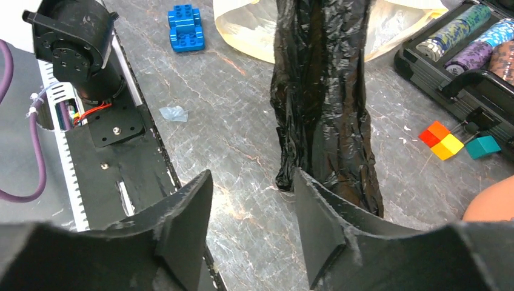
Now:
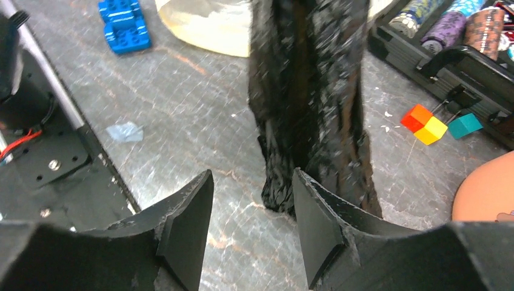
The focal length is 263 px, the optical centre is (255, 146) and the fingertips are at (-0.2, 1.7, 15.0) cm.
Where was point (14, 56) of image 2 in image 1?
[108, 42]
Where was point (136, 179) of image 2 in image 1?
[176, 152]
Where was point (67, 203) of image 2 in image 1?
[121, 162]
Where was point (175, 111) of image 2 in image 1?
[216, 102]
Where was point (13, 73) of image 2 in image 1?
[105, 53]
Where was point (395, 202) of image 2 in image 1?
[404, 206]
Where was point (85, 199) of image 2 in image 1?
[136, 161]
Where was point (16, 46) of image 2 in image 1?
[110, 34]
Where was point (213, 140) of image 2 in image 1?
[244, 129]
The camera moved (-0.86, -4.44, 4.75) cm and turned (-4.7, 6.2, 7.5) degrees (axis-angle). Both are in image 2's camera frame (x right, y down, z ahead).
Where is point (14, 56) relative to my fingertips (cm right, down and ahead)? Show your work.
In image 1: (108, 42)
Lens distortion: small
Without the rotation = (108, 42) rotated by (4.7, -6.2, -7.5) degrees = (46, 32)
Disparity in x = 46 − 14 = 32 px
Pixels from centre = 46 − 255 = -209 px
Depth = (focal length × move right − pixels from centre × move ahead) ÷ disparity = (263 × (-0.86) − (-209) × 4.75) ÷ 32 = (-226.18 − (-992.75)) ÷ 32 = 766.57 ÷ 32 = 24.0 cm
Right of the camera ≈ -22.2 cm
Down from the camera ≈ -8.3 cm
From the fingertips = (right, down, depth) − fingertips = (-22.2, -8.3, 24.0) − (-0.2, 1.7, 15.0) = (-22.0, -10.0, 9.0) cm
Between the fingers? no
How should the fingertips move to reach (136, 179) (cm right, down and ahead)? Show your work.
In image 1: (176, 152)
Lens distortion: small
Without the rotation = (176, 152) rotated by (4.7, -6.2, -7.5) degrees = (144, 143)
Disparity in y = 143 − 179 = -36 px
Pixels from centre = 143 − 146 = -3 px
Depth = (focal length × move down − pixels from centre × move ahead) ÷ disparity = (263 × (-4.44) − (-3) × 4.75) ÷ (-36) = (-1167.72 − (-14.25)) ÷ (-36) = -1153.47 ÷ (-36) = 32.0 cm
Right of the camera = (x − centre x) × depth ÷ focal length = (136 − 255) × 32.0 ÷ 263 = -14.5 cm
Down from the camera = (y − centre y) × depth ÷ focal length = (179 − 146) × 32.0 ÷ 263 = 4.0 cm
From the fingertips = (right, down, depth) − fingertips = (-14.5, 4.0, 32.0) − (-0.2, 1.7, 15.0) = (-14.3, 2.3, 17.0) cm
Between the fingers? no
